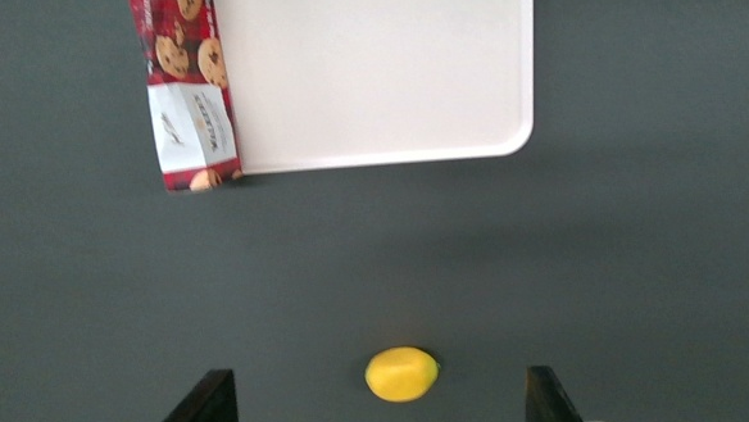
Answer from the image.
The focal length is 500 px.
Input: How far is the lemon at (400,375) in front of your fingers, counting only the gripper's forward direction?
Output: 14.9 inches
